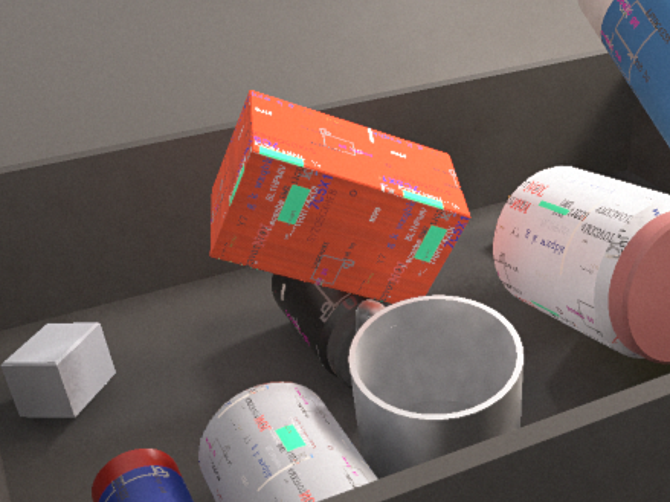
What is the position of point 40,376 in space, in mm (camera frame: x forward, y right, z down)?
(555, -173, 74)

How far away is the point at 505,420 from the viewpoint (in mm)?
456

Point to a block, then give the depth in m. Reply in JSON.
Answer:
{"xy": [58, 370], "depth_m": 0.549}

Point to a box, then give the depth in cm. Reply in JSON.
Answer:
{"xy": [335, 203], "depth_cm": 51.5}

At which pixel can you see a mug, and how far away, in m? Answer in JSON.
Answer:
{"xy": [432, 379], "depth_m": 0.540}

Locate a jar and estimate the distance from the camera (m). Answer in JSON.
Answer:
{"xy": [620, 263], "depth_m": 0.465}

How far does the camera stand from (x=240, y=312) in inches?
26.89

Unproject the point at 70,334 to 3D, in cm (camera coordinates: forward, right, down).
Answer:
(57.9, -16.2, 5.2)

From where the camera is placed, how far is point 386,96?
2.376ft

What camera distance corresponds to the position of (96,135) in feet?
3.315

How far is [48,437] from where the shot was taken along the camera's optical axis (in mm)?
571

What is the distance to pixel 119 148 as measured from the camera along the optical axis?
0.658 m

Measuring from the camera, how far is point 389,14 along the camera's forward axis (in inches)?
54.06

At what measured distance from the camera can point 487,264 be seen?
724 millimetres
